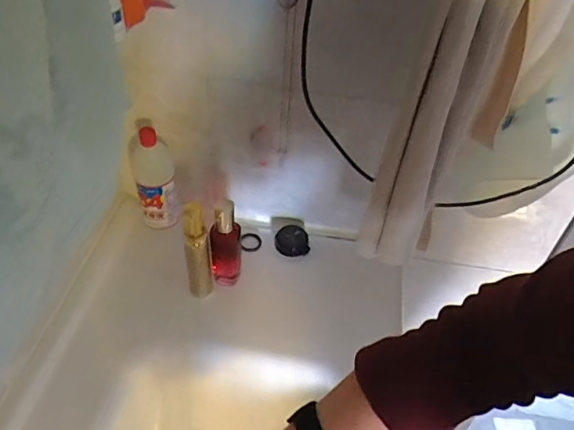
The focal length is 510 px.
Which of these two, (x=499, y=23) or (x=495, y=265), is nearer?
(x=499, y=23)

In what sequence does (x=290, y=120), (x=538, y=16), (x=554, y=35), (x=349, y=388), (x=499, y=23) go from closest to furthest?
(x=349, y=388) < (x=499, y=23) < (x=538, y=16) < (x=554, y=35) < (x=290, y=120)

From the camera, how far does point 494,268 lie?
2.945ft

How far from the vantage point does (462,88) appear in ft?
1.904

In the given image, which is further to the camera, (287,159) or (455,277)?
(455,277)

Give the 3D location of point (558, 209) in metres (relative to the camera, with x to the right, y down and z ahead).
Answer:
(0.418, -0.008, 0.790)

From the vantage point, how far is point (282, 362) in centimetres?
70.1

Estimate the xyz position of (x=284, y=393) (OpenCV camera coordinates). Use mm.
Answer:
(-3, 252, 705)

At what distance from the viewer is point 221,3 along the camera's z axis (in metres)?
0.674

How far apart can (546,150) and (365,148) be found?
25.0cm

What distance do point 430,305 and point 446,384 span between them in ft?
1.944

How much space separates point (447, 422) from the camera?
0.392 m

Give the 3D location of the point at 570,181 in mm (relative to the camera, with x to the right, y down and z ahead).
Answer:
(413, -48, 749)

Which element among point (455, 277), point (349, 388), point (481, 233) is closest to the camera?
point (349, 388)

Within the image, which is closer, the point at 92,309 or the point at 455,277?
the point at 92,309

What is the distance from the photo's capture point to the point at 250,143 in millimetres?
792

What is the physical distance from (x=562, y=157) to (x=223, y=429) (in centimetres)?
62.3

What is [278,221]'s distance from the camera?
878 millimetres

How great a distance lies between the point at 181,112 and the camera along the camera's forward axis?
0.777 meters

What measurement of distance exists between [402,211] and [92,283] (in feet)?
1.617

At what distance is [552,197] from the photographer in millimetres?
773

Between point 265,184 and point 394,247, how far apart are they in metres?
0.251

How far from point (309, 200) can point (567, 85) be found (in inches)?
15.61
